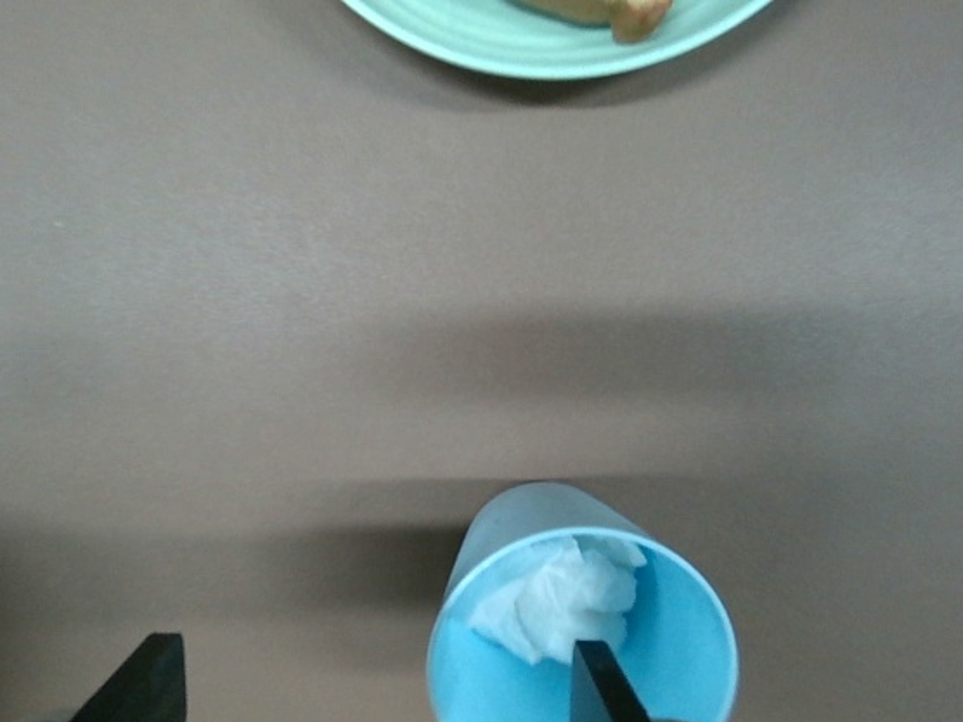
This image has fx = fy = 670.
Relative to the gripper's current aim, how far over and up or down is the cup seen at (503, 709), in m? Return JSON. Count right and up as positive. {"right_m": 0.034, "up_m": -0.022}
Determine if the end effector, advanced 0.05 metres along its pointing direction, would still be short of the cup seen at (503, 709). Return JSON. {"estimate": false}
